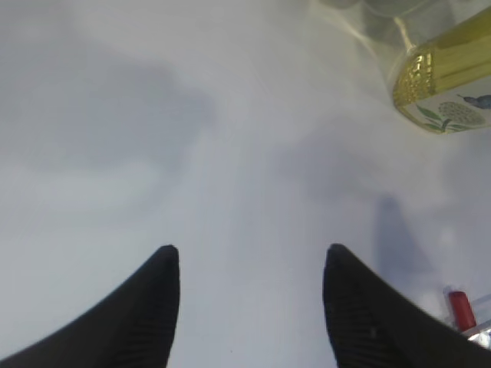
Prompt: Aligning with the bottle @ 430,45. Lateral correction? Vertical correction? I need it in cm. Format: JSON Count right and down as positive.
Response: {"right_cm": 12.4, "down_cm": -6.0}

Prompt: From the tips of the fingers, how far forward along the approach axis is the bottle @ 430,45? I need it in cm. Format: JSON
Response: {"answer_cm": 17.6}

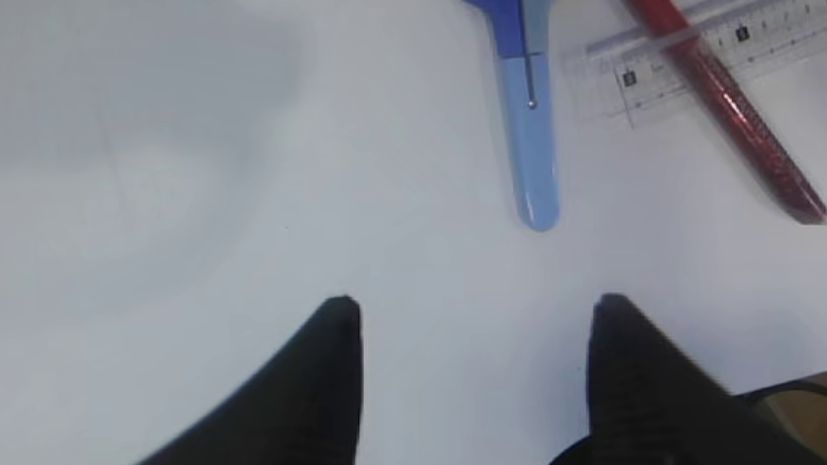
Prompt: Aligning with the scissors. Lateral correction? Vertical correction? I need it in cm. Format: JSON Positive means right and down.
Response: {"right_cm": 1.6, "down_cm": -2.9}

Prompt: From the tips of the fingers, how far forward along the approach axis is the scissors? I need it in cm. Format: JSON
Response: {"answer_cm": 16.9}

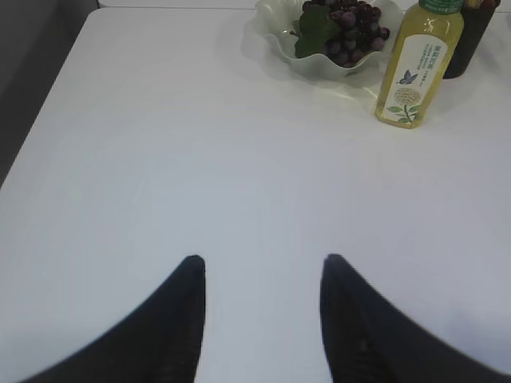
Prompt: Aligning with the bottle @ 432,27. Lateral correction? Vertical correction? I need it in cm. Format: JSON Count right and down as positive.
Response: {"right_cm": 17.2, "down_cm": -7.2}

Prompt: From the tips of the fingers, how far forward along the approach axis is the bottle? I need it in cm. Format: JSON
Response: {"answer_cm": 32.3}

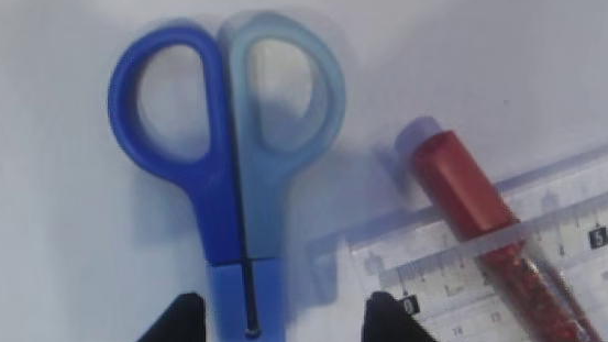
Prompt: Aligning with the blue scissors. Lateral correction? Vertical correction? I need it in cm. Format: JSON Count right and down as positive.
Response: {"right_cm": -1.1, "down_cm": -2.9}

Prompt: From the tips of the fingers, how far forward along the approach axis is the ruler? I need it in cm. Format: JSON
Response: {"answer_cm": 2.8}

